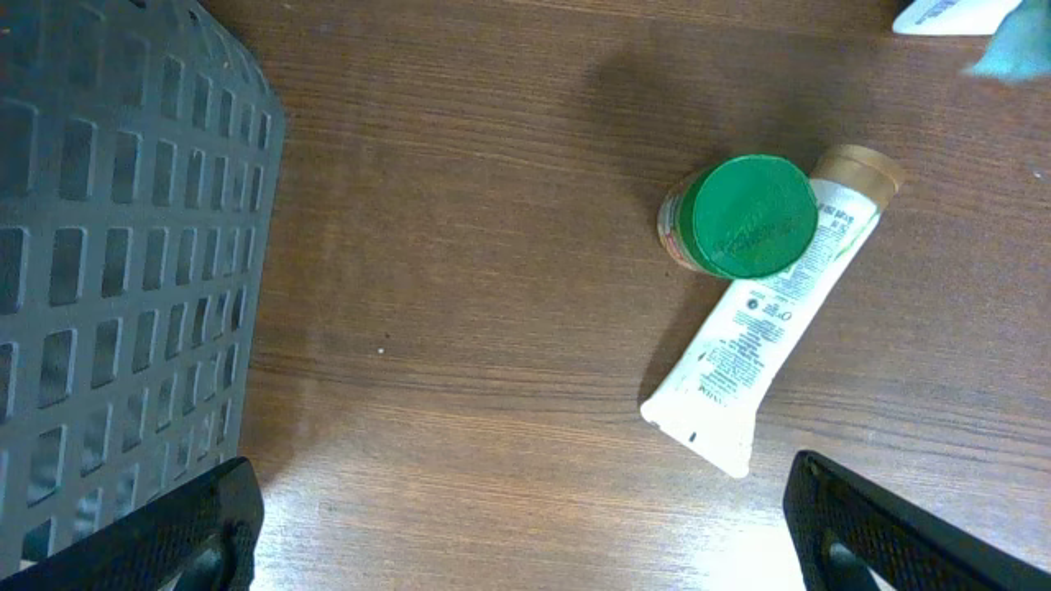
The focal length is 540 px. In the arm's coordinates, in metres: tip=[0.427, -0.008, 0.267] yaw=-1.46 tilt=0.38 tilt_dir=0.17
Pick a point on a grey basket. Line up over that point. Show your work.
Grey basket: pixel (143, 120)
Going straight down, the gripper lands at: (536, 314)
Offset right in the picture ≈ -0.155 m
Offset up in the picture ≈ 0.094 m
Picture right, in the arm's axes = (cos(yaw), sin(yaw)) = (cos(-1.46), sin(-1.46)) = (0.111, -0.994)
Picture up, in the arm's axes = (-sin(yaw), cos(yaw)) = (0.994, 0.111)
Move = offset right × picture right + offset up × picture up = -0.155 × (0.111, -0.994) + 0.094 × (0.994, 0.111) = (0.076, 0.165) m
Target = tip + move = (0.427, -0.008) + (0.076, 0.165) = (0.503, 0.157) m
Length of the move = √(0.076² + 0.165²) = 0.182 m
Lined up before the move (within 0.02 m)? 0.182 ≥ 0.02, so no
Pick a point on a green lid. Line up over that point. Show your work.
Green lid: pixel (749, 206)
Going straight down, the gripper lands at: (536, 314)
Offset right in the picture ≈ 0.111 m
Offset up in the picture ≈ 0.067 m
Picture right, in the arm's axes = (cos(yaw), sin(yaw)) = (cos(-1.46), sin(-1.46)) = (0.111, -0.994)
Picture up, in the arm's axes = (-sin(yaw), cos(yaw)) = (0.994, 0.111)
Move = offset right × picture right + offset up × picture up = 0.111 × (0.111, -0.994) + 0.067 × (0.994, 0.111) = (0.079, -0.103) m
Target = tip + move = (0.427, -0.008) + (0.079, -0.103) = (0.506, -0.111) m
Length of the move = √(0.079² + (-0.103)²) = 0.130 m
Lined up before the move (within 0.02 m)? 0.130 ≥ 0.02, so no
